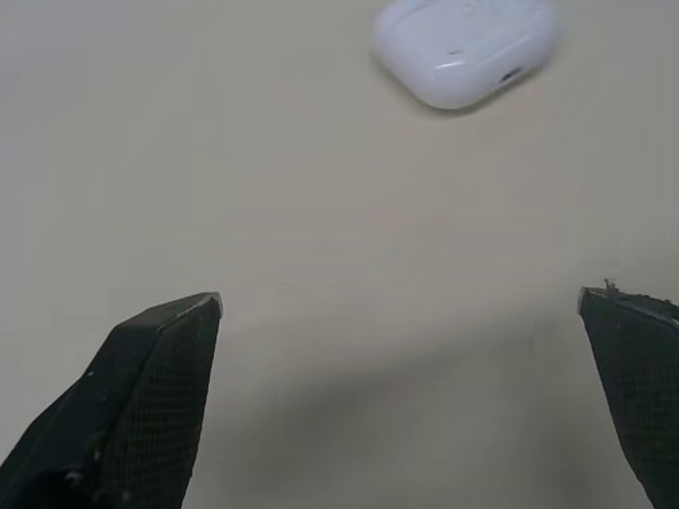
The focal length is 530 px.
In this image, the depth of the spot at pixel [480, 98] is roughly 149 millimeters.
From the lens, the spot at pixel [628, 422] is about 80 millimeters away.
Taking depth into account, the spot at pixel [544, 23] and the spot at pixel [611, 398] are 113 millimeters apart.
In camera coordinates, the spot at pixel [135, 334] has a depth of 74 millimeters.
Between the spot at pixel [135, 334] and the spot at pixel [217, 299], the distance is 27 millimeters.
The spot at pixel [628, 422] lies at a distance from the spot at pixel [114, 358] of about 78 millimeters.
